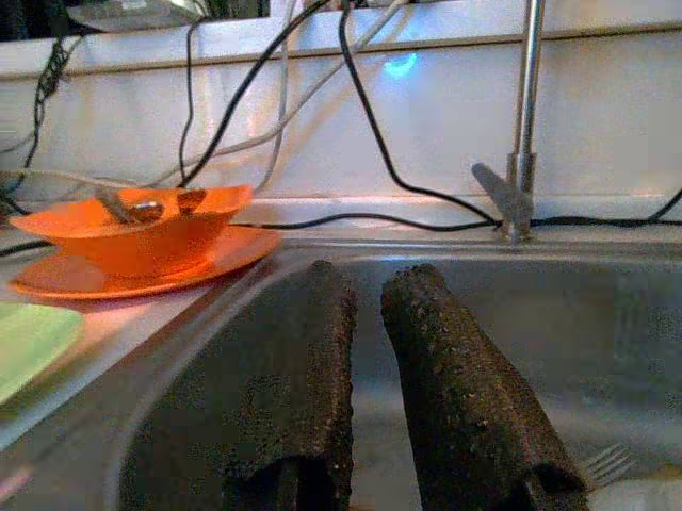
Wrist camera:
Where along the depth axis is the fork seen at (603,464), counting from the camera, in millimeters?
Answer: approx. 392 millimeters
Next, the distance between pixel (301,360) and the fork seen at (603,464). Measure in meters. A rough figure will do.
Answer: approx. 0.45 meters
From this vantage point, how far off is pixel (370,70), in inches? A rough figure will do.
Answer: approx. 19 inches
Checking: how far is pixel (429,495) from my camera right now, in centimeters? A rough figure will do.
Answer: approx. 7 centimeters
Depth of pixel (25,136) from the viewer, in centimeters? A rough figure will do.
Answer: approx. 58 centimeters
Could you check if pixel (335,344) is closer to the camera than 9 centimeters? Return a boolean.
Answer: true
